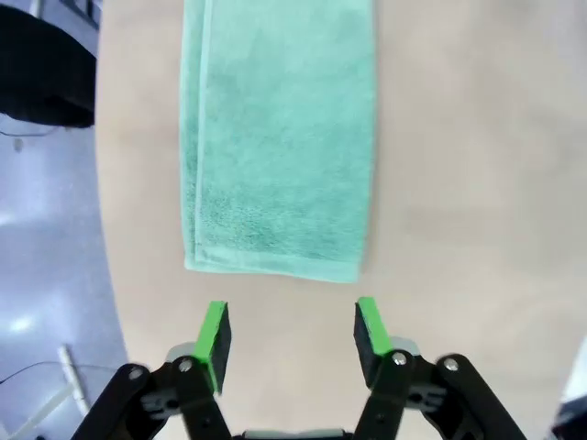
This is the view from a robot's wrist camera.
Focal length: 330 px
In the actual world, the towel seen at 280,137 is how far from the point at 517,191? Roughly 24 cm
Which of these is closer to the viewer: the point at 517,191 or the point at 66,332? The point at 517,191
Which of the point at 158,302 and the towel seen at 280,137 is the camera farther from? The point at 158,302
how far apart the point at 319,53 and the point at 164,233 Roughly 23 cm
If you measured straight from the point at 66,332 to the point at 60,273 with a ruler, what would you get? Roughly 35 cm
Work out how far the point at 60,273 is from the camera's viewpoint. Roughly 139 cm
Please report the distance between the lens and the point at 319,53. Roughly 27 cm
